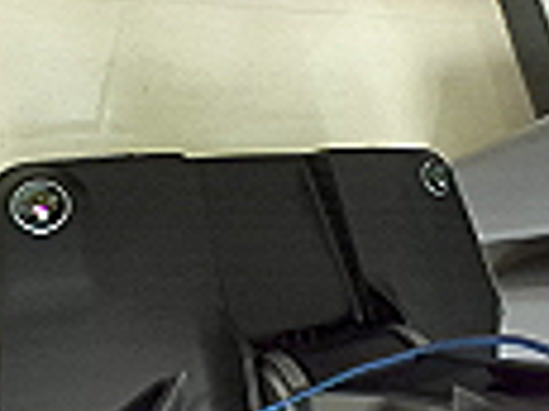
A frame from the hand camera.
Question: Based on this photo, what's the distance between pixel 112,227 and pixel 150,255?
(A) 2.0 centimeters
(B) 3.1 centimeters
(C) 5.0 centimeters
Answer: (C) 5.0 centimeters

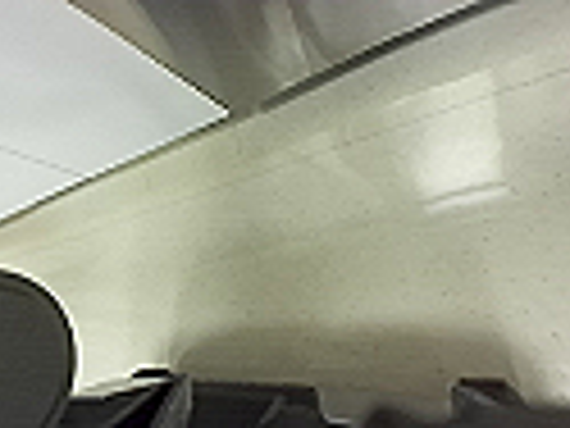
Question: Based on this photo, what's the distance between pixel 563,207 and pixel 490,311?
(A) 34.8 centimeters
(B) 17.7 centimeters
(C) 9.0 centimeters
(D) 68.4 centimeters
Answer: (B) 17.7 centimeters

